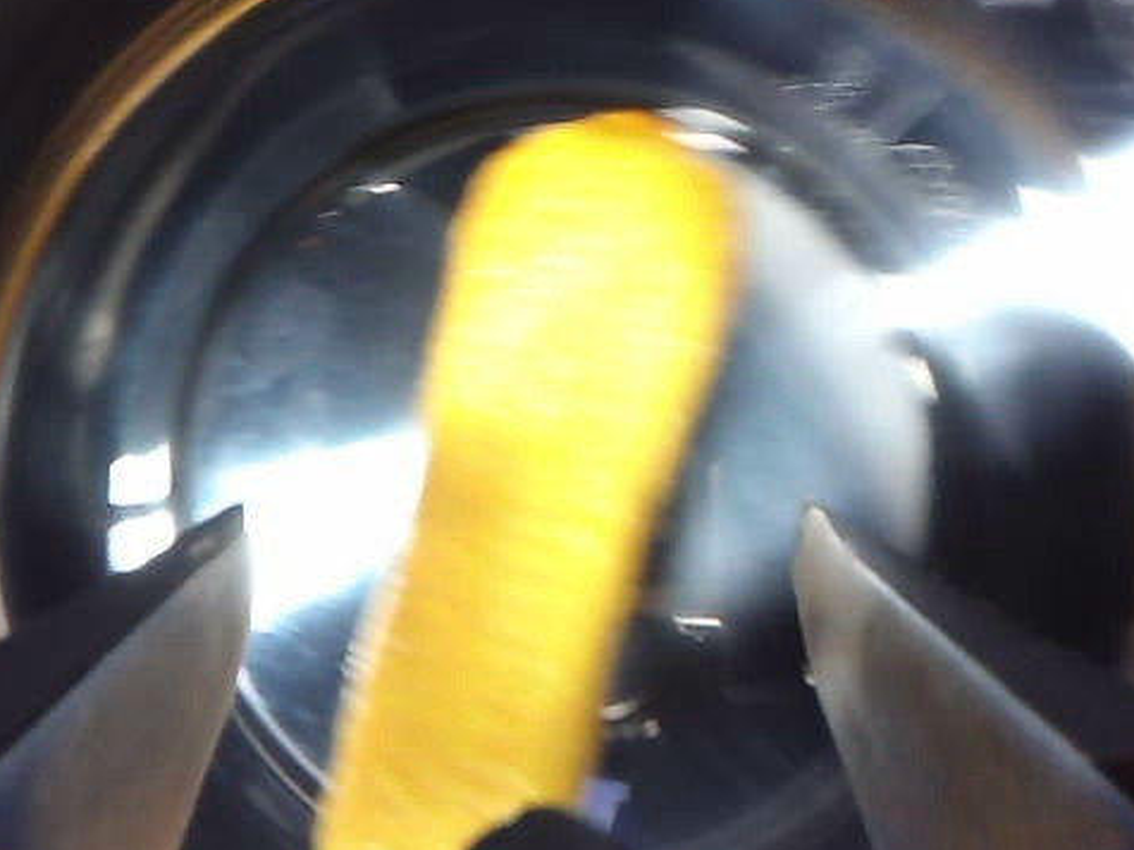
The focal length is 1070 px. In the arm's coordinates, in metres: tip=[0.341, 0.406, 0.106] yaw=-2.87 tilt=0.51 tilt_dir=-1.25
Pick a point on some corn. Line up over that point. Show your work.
Corn: at (545, 497)
Going straight down, the gripper lands at: (526, 531)
Offset right in the image ~ 0.002 m
Offset up in the image ~ 0.005 m
Image right, in the arm's axes = (cos(yaw), sin(yaw)) = (cos(-2.87), sin(-2.87)) = (-0.963, -0.268)
Image up, in the arm's axes = (-sin(yaw), cos(yaw)) = (0.268, -0.963)
Move = offset right * image right + offset up * image up = 0.002 * (-0.963, -0.268) + 0.005 * (0.268, -0.963) = (-0.001, -0.005) m
Goal = tip + move = (0.341, 0.406) + (-0.001, -0.005) = (0.340, 0.401) m
Length of the move = sqrt((-0.001)**2 + (-0.005)**2) = 0.005 m
Lined up before moving (within 0.02 m)? 0.005 < 0.02, so yes
